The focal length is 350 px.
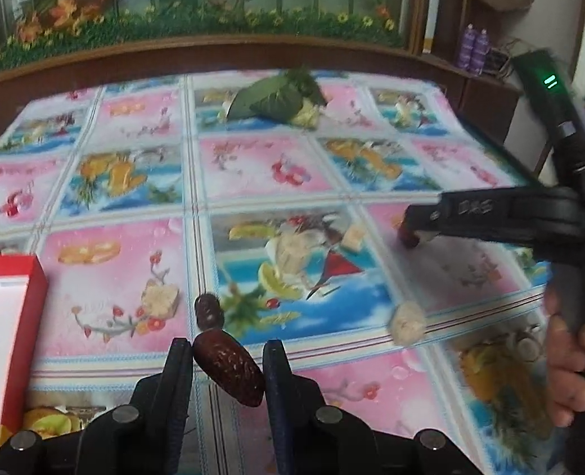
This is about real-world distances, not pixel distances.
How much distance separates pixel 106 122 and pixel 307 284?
0.38 metres

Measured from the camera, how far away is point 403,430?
17.2cm

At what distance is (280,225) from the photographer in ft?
0.95

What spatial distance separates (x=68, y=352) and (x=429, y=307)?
25.5 centimetres

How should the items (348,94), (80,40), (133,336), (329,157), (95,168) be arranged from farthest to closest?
(80,40) > (348,94) > (329,157) > (95,168) > (133,336)

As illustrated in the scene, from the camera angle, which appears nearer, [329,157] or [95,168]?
[95,168]

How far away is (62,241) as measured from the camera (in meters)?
0.25

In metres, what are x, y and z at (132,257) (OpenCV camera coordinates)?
(-0.121, 0.015, 0.243)

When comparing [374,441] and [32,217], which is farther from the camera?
[32,217]

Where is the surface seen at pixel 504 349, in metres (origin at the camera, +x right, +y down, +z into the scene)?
(0.169, 0.081, 0.223)

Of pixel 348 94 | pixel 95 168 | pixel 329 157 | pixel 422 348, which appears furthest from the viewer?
pixel 348 94

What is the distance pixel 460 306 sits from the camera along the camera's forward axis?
0.25 metres

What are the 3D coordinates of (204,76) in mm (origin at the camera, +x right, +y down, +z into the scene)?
(-134, -268, 516)

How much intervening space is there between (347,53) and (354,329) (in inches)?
50.52

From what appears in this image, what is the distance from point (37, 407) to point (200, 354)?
0.419ft

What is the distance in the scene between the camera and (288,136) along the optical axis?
428mm

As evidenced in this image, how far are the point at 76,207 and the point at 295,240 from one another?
0.675 ft

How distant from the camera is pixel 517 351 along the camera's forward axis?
0.22 m

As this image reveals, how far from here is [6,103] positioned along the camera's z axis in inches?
36.35

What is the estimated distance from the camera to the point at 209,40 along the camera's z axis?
1063 mm

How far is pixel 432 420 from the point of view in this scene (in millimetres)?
178

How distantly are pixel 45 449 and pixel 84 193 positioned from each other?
0.998 ft

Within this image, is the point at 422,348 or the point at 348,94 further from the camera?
the point at 348,94
